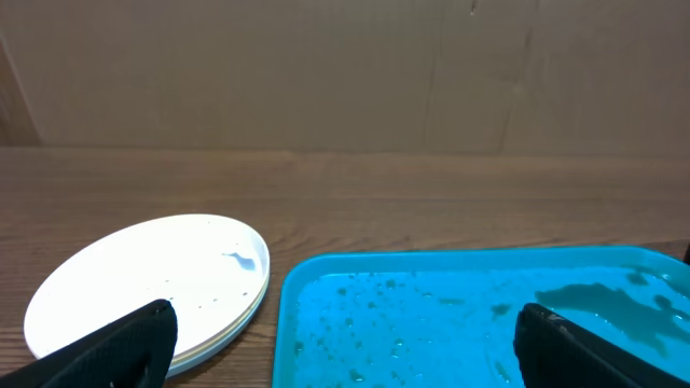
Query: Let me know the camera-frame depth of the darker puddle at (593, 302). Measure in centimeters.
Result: It's 32.4 centimeters away.
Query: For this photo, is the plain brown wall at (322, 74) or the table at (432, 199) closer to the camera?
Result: Going with the table.
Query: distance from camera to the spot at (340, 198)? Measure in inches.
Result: Maybe 18.8 inches.
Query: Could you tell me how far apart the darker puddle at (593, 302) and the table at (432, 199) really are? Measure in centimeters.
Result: Roughly 21.8 centimeters.
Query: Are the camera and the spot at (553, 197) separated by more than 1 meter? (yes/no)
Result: no
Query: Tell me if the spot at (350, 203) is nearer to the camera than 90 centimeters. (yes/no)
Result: yes
